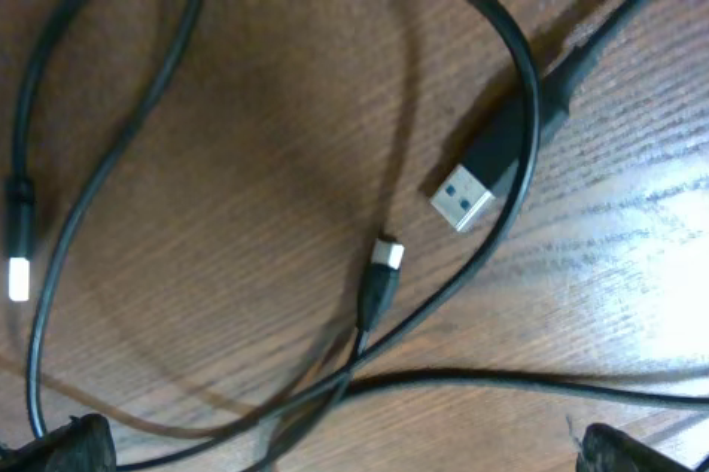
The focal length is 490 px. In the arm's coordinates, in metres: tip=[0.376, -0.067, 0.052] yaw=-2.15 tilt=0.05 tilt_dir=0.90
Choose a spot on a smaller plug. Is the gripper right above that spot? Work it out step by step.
Smaller plug: pixel (382, 270)
Going straight down, the gripper lands at: (359, 307)
Gap right in the image ~ 0.005 m
Gap up in the image ~ 0.012 m
Image right, in the arm's axes = (cos(yaw), sin(yaw)) = (cos(-2.15), sin(-2.15)) = (-0.547, -0.837)
Image up, in the arm's axes = (-sin(yaw), cos(yaw)) = (0.837, -0.547)
Move = gap right * image right + gap up * image up = 0.005 * (-0.547, -0.837) + 0.012 * (0.837, -0.547) = (0.007, -0.011) m
New position = tip + move = (0.376, -0.067) + (0.007, -0.011) = (0.383, -0.078) m
Distance to move = sqrt(0.007**2 + (-0.011)**2) = 0.013 m
Lined up (within 0.02 m)? 0.013 < 0.02, so yes
